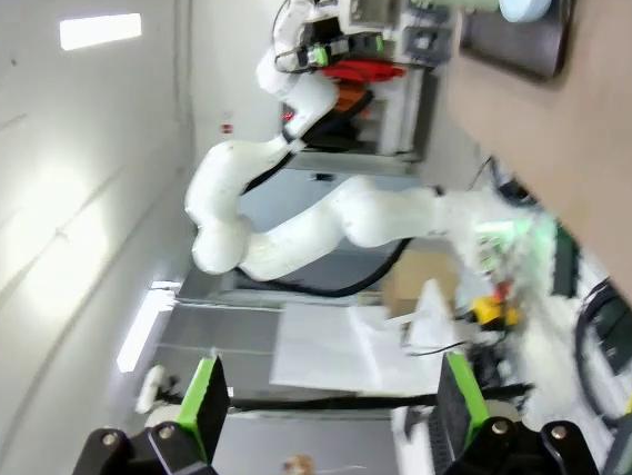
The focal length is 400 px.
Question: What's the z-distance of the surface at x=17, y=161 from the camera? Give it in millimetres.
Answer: 1536

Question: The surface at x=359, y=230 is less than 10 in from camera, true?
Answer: no

